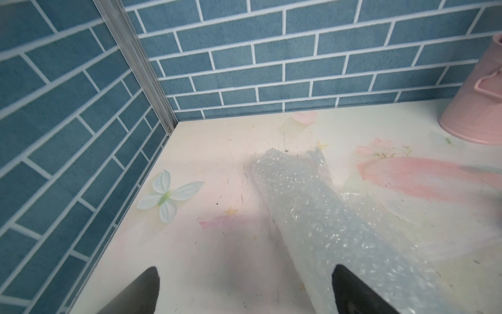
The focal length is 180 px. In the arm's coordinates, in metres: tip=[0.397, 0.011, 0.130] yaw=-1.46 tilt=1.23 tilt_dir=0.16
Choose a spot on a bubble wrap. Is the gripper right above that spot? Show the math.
Bubble wrap: pixel (328, 236)
Spot straight below the gripper: (261, 305)
Gap right in the picture: about 0.063 m
Gap up in the picture: about 0.032 m
Picture right, in the arm's axes = (cos(yaw), sin(yaw)) = (cos(-1.46), sin(-1.46)) = (0.111, -0.994)
Picture up, in the arm's axes = (-sin(yaw), cos(yaw)) = (0.994, 0.111)
Move = gap right * picture right + gap up * picture up = 0.063 * (0.111, -0.994) + 0.032 * (0.994, 0.111) = (0.039, -0.059) m
New position = tip + move = (0.397, 0.011) + (0.039, -0.059) = (0.436, -0.048) m
Length of the move = sqrt(0.039^2 + (-0.059)^2) = 0.071 m
Lined up (within 0.02 m)? 0.071 >= 0.02, so no
